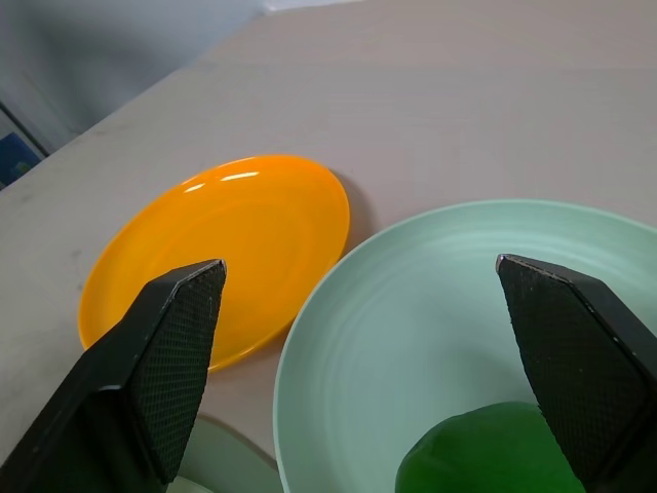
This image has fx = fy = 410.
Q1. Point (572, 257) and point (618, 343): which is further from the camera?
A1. Point (572, 257).

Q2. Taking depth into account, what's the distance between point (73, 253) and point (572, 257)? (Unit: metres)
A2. 0.400 meters.

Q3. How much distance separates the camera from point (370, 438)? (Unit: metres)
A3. 0.170 meters.

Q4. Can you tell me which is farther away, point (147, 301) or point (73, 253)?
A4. Point (73, 253).

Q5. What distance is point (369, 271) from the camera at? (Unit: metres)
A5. 0.221 meters.

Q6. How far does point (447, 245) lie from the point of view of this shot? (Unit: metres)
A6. 0.222 meters.

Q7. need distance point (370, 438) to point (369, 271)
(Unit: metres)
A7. 0.084 meters.

